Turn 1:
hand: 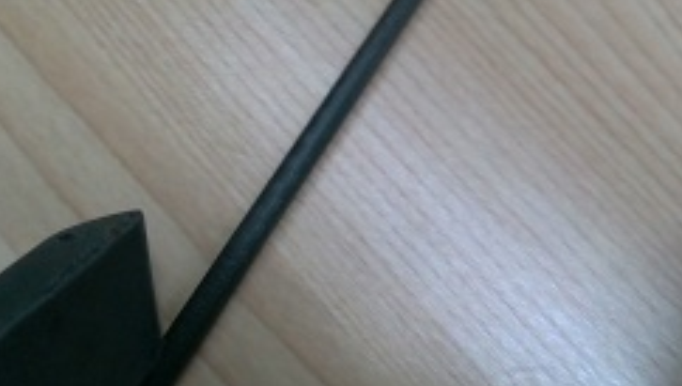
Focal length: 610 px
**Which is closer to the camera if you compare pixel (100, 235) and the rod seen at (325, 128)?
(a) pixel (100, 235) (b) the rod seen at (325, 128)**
(a)

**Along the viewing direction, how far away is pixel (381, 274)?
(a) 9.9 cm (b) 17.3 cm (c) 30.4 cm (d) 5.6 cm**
(a)

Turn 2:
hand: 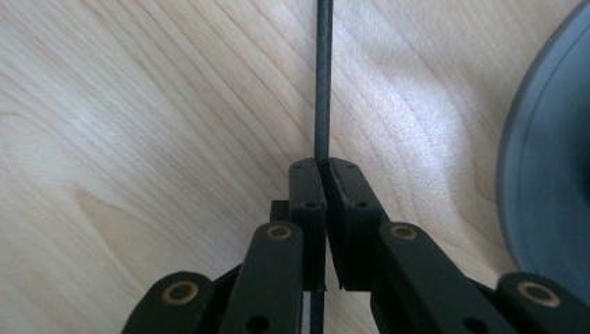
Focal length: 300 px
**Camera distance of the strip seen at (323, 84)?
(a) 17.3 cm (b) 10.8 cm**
(b)

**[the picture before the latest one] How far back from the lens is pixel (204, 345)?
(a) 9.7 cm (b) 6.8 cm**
(a)

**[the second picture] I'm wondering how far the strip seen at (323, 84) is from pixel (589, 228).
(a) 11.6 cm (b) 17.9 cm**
(a)

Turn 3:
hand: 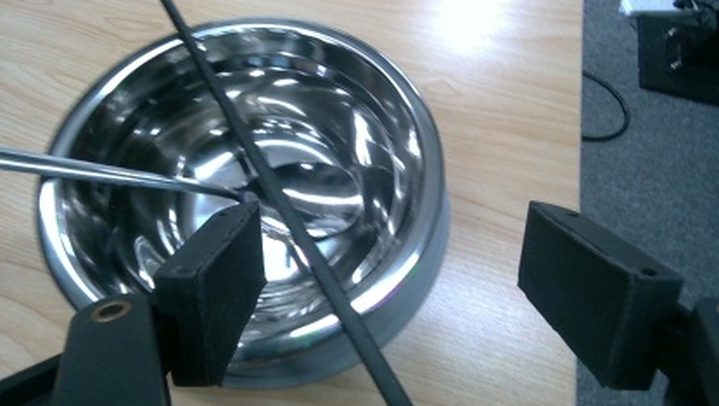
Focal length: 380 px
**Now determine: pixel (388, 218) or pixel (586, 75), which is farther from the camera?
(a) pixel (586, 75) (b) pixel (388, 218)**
(a)

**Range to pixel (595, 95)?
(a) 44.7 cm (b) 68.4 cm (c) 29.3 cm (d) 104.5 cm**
(d)

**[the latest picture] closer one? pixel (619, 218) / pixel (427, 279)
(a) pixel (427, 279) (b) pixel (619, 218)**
(a)

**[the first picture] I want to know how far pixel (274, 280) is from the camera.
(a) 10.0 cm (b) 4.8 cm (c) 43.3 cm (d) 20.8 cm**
(a)

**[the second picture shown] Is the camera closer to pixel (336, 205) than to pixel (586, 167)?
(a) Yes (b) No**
(a)

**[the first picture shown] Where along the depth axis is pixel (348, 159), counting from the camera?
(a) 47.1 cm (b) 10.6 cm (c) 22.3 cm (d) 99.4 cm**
(b)

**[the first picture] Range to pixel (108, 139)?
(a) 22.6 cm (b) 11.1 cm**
(b)

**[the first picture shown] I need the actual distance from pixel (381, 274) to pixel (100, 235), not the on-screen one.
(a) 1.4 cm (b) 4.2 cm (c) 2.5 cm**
(b)

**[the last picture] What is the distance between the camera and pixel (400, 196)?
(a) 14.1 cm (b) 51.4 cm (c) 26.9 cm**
(a)

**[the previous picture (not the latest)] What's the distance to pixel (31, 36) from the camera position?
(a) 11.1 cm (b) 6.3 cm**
(a)

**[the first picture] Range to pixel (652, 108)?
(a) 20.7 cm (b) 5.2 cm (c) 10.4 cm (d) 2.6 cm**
(c)

